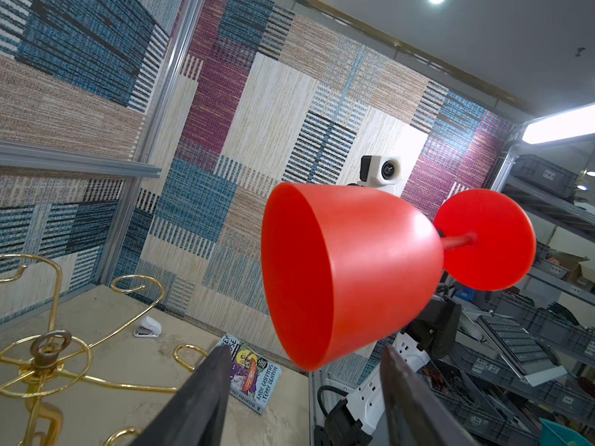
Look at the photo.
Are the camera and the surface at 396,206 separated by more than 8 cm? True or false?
true
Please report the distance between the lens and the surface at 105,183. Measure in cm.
70.8 cm
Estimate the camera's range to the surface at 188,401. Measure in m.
0.065 m
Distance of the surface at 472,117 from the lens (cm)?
73.1 cm
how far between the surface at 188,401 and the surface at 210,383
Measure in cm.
0.8 cm
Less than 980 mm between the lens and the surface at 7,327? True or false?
true
